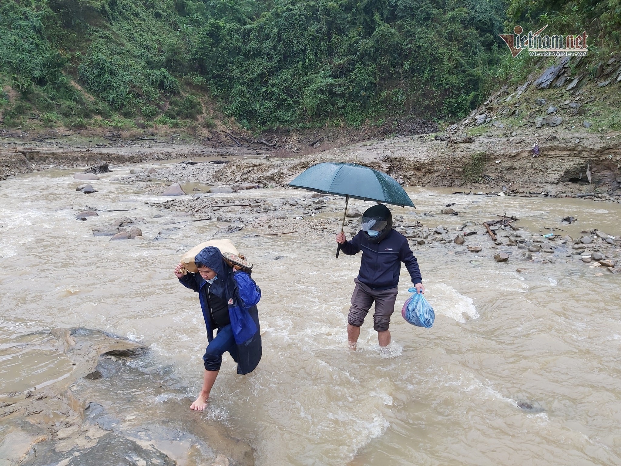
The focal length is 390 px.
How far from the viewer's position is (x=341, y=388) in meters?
3.37

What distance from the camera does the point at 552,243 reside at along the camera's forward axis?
23.9ft

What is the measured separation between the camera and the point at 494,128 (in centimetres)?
1548

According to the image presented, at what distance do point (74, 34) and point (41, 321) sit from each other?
135ft

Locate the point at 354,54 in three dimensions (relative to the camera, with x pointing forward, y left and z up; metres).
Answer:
(33.72, -3.80, 15.38)

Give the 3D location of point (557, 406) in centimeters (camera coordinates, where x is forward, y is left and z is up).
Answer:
(311, -196, -138)

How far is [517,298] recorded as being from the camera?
5031 mm

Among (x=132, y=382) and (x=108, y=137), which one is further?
(x=108, y=137)

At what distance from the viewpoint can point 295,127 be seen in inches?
1369

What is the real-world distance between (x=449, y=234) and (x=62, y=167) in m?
20.2

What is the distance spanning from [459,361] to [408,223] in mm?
5843

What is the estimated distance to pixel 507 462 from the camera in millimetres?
2553

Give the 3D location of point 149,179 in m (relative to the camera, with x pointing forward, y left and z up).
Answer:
(17.00, 6.98, 2.31)

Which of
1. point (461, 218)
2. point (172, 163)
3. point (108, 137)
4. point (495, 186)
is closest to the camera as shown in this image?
point (461, 218)

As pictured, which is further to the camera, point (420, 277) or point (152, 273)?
point (152, 273)

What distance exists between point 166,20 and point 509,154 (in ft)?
149

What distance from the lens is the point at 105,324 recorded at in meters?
4.62

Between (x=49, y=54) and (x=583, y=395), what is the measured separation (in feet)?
132

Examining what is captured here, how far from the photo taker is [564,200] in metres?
11.5

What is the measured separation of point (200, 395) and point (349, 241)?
187 cm

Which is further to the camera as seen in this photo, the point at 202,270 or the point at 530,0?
the point at 530,0

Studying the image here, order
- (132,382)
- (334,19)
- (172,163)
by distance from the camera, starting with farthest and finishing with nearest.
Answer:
(334,19) → (172,163) → (132,382)

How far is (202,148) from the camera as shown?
98.8 ft
